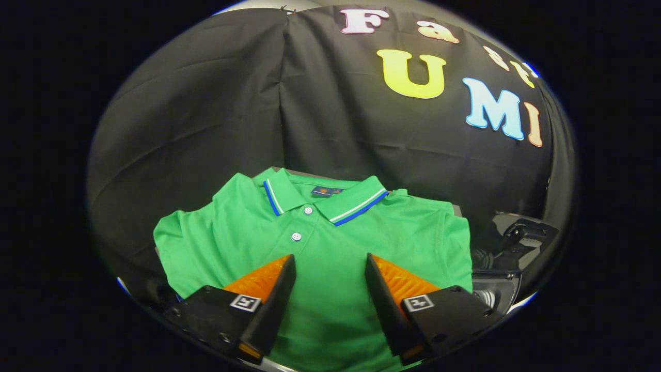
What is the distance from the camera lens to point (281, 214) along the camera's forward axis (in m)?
0.20

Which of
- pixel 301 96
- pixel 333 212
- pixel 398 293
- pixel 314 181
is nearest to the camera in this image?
pixel 398 293

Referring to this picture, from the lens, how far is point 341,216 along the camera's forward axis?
0.20 meters

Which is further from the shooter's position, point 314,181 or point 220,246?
point 314,181

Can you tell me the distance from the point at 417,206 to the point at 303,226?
6.12 inches

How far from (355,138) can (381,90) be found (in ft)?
0.99

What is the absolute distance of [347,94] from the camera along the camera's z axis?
2.146ft

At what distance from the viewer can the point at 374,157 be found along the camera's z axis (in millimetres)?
794

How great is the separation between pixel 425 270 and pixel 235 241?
0.20 metres

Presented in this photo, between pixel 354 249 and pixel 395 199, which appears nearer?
pixel 354 249

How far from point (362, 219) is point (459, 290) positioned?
0.476 feet

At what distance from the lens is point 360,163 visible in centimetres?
83.7

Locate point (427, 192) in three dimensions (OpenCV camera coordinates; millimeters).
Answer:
(471, -1, 775)

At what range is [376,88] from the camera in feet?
2.01

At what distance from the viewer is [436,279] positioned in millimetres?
121

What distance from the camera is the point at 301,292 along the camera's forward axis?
0.12 m

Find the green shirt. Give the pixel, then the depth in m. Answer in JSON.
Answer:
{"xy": [319, 242], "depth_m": 0.166}

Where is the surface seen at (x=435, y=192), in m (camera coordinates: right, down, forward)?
(0.512, -0.001, 0.755)
